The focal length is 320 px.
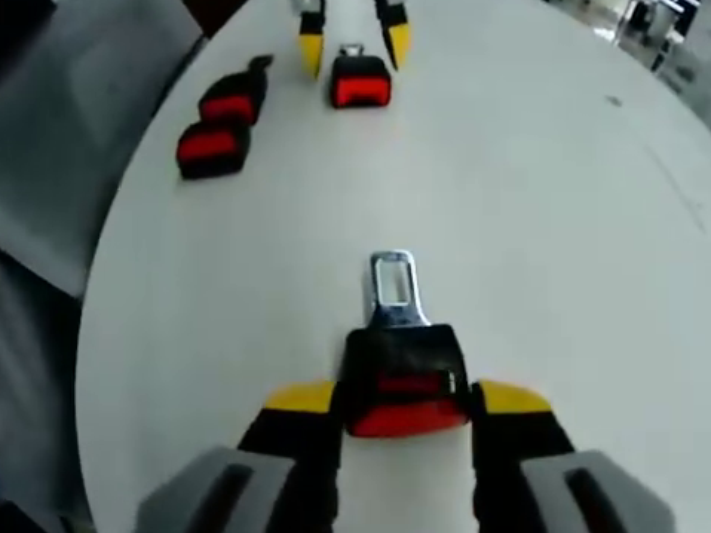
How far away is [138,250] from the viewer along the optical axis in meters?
0.176

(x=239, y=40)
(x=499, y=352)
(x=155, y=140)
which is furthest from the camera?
(x=239, y=40)

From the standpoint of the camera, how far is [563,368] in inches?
5.43

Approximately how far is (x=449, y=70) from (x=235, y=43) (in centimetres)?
30.5

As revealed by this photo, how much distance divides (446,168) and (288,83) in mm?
184

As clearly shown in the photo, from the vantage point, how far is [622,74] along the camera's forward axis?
412 millimetres

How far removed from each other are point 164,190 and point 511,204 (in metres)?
0.253

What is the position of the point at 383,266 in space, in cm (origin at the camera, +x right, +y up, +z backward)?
(1.4, 0.0, -16.2)

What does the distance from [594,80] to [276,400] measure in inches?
23.89

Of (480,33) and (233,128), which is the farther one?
(480,33)

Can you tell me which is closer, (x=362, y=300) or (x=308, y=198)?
(x=362, y=300)

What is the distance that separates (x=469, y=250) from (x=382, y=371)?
0.096 m

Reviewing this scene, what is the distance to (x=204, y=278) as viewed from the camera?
0.167m

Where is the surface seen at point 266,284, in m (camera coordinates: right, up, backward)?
(-0.048, -0.010, -0.166)

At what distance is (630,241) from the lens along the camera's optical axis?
180 millimetres

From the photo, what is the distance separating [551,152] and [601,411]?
21.9 centimetres

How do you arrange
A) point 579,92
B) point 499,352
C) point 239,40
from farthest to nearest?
point 239,40 > point 579,92 > point 499,352

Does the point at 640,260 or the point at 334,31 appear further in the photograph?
the point at 334,31

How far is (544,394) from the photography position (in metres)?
0.133

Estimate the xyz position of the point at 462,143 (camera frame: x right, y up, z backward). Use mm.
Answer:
(83, 98, -225)

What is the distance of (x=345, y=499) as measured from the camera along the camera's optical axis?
0.113 metres

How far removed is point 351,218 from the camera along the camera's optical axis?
0.613ft

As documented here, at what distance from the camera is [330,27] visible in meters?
0.367
